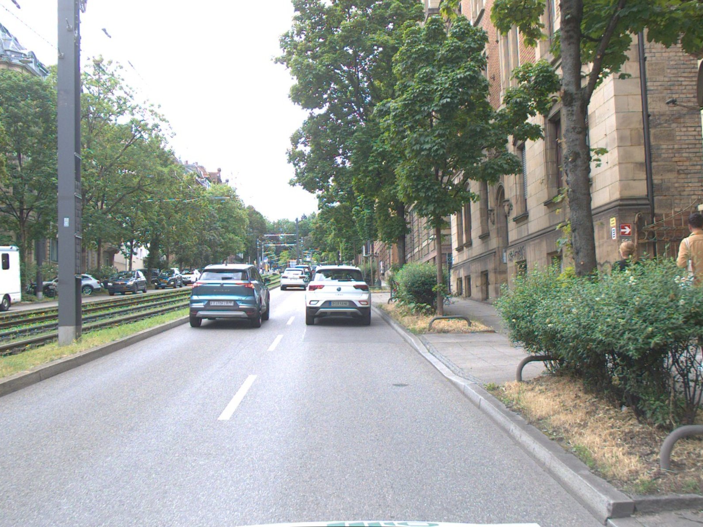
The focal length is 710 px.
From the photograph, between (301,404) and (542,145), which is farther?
(542,145)

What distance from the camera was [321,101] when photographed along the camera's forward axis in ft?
74.7

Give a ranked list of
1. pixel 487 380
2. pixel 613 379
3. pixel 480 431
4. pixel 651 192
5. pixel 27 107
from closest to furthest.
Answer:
pixel 613 379
pixel 480 431
pixel 487 380
pixel 651 192
pixel 27 107

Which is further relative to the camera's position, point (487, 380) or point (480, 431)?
point (487, 380)

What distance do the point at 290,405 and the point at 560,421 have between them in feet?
10.3

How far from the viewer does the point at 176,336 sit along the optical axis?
16.0 meters

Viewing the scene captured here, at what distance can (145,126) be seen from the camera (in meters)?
47.2

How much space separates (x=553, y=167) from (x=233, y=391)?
443 inches

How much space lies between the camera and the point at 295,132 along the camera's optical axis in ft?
80.2

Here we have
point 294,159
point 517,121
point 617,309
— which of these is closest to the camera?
point 617,309

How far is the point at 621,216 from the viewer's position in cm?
1299

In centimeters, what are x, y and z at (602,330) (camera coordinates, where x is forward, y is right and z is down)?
(528, 186, 47)

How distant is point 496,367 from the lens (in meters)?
10.3

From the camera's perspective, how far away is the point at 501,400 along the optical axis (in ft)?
24.6

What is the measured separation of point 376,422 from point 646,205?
8.16 metres

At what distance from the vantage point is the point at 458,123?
15998 millimetres

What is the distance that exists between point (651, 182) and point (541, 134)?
376cm

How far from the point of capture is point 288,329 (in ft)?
59.0

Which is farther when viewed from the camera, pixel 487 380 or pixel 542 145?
pixel 542 145

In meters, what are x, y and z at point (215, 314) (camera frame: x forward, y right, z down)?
(16.75, -3.20, 1.15)

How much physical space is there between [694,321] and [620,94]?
930 cm

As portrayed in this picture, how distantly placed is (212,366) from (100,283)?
1805 inches

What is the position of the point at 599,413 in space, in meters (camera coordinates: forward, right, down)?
(6.22, 2.17, 1.25)
